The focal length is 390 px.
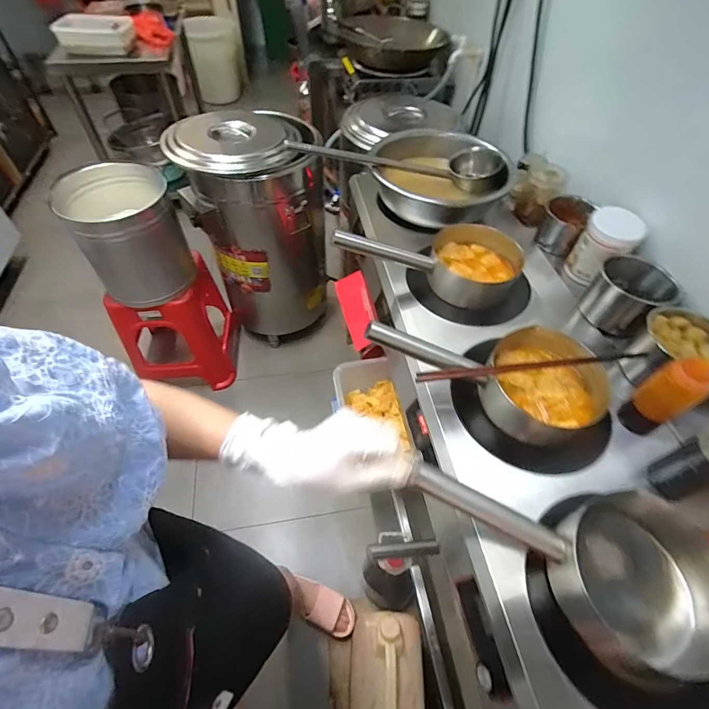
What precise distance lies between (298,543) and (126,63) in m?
2.290

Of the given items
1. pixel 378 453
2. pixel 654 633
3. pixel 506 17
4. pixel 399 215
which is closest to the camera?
pixel 378 453

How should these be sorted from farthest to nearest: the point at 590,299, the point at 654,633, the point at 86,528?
the point at 590,299 > the point at 654,633 > the point at 86,528

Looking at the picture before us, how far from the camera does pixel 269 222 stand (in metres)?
1.303

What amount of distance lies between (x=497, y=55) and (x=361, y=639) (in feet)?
5.922

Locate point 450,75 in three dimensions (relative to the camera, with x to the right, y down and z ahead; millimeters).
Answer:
(387, -1121, 1564)

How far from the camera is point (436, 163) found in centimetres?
110.3

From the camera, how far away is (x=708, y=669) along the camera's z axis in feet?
1.406

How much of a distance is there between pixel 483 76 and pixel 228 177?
1060 millimetres

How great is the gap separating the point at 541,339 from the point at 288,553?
3.445 ft

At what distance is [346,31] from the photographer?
199.7 cm

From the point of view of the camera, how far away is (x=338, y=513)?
135.1 cm

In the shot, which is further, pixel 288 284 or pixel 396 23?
pixel 396 23

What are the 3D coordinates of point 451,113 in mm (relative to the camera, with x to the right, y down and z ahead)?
(422, -1049, 1697)

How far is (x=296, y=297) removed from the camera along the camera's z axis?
1632 mm

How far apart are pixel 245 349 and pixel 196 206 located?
0.657 meters

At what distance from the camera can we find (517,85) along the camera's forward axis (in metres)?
1.284

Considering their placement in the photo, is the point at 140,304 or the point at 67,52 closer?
the point at 140,304

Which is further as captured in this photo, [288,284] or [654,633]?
[288,284]

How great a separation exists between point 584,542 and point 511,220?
94.6 cm

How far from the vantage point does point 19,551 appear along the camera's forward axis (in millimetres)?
183

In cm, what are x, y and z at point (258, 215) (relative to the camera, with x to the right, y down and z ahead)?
(-31.3, -45.3, 127.1)

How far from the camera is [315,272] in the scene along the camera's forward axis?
5.084 ft
